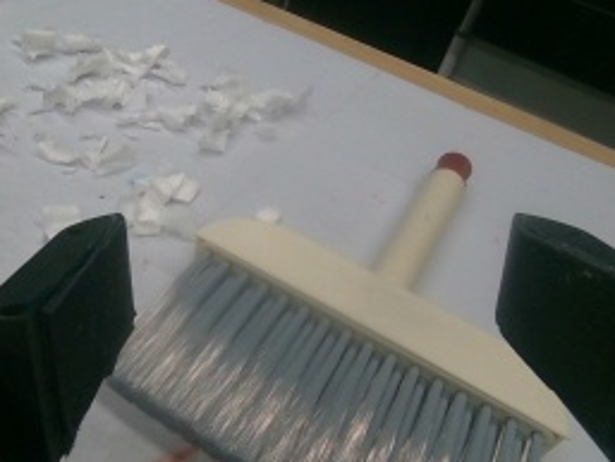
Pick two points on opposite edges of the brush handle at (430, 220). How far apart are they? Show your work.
Actual size ~ 2.1 cm
Edges: (410, 209), (443, 228)
Size in the image = sqrt((443 - 410)**2 + (228 - 209)**2) = 38 px
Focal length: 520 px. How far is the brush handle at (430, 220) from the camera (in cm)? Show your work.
Depth = focal length * actual size / size in the image = 520 * 2.1 / 38 = 28.7 cm
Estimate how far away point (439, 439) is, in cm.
18.8
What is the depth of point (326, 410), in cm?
19.2
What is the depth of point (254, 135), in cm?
33.2
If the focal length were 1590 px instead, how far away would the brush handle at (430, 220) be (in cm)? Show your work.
Depth = focal length * actual size / size in the image = 1590 * 2.1 / 38 = 87.9 cm
